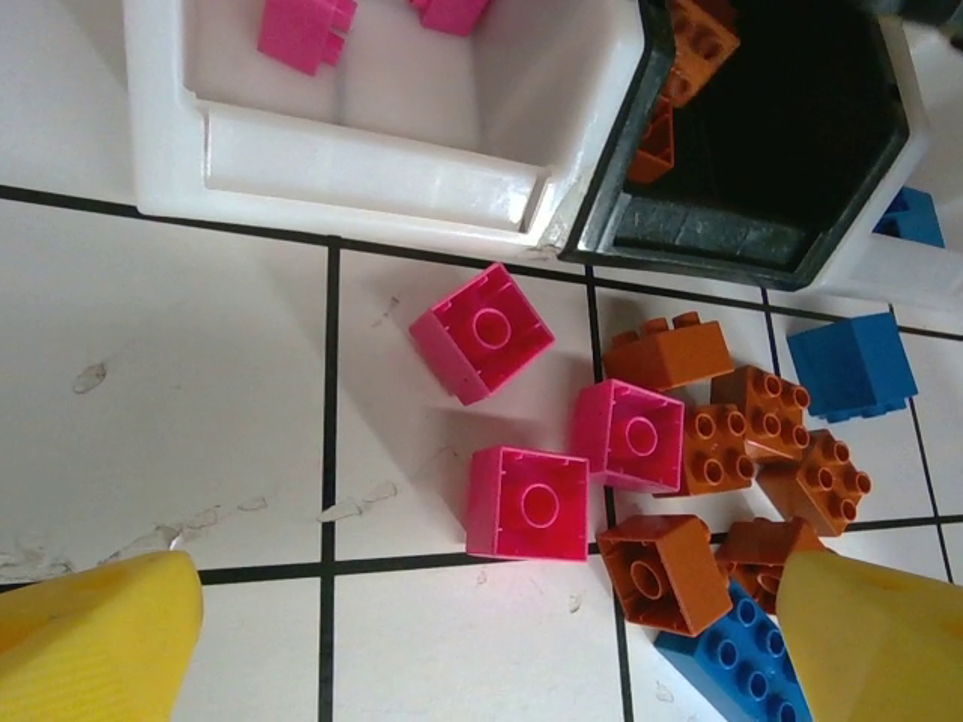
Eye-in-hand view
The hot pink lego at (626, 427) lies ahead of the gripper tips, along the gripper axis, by 0.098 metres.
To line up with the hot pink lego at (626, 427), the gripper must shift right.
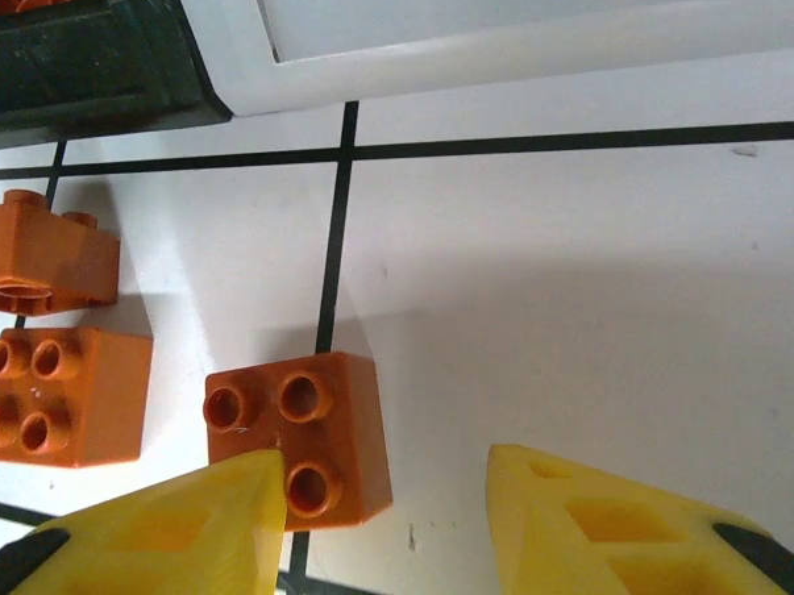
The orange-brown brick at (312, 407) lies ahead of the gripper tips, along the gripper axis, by 0.007 metres.
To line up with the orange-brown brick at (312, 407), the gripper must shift left.
